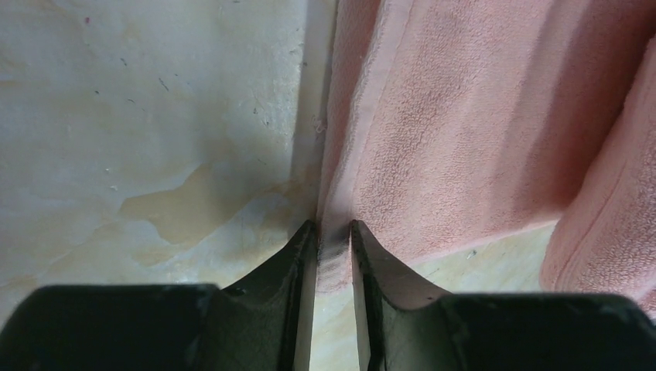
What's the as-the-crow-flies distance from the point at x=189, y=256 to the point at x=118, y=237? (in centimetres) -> 2.6 cm.
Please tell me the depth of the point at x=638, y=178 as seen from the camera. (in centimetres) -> 17.3 cm.
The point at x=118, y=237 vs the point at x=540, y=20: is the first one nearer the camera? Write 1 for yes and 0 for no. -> 1
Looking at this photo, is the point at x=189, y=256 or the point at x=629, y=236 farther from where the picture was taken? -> The point at x=629, y=236.
